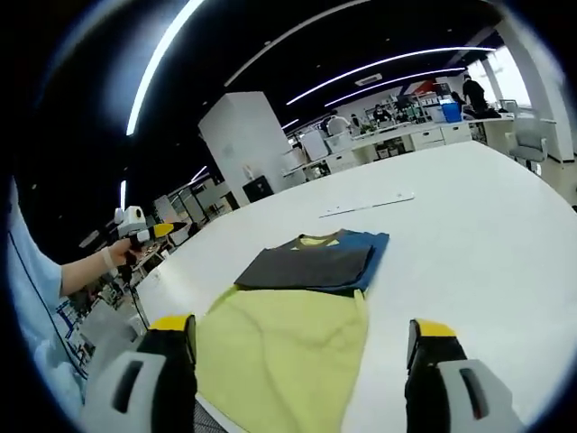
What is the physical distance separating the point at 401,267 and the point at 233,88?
144.25 inches

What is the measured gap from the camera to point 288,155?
250.8cm

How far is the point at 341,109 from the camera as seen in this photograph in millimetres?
5494

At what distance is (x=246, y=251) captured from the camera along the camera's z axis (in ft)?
2.067

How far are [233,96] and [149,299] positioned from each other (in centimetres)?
300.7

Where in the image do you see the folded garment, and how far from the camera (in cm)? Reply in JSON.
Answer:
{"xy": [311, 266], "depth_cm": 36.3}

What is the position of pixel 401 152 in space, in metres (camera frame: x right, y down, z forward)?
(2.401, -1.812, 3.716)

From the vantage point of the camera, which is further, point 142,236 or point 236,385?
point 142,236

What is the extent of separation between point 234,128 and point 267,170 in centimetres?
88.0

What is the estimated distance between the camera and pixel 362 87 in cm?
447.3

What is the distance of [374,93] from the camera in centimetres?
481.4

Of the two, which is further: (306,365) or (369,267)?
(369,267)

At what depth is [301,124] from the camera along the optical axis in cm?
553.2

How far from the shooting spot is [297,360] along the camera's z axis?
0.196m

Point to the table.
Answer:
[486,207]

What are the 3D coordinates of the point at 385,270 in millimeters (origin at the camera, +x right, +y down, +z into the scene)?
(137, 64, 275)

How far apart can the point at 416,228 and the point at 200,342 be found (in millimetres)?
482

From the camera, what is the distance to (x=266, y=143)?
2.768m

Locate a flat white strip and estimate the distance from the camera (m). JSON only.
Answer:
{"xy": [368, 204], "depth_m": 0.517}

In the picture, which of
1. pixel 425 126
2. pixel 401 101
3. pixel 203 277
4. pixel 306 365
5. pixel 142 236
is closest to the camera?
pixel 306 365
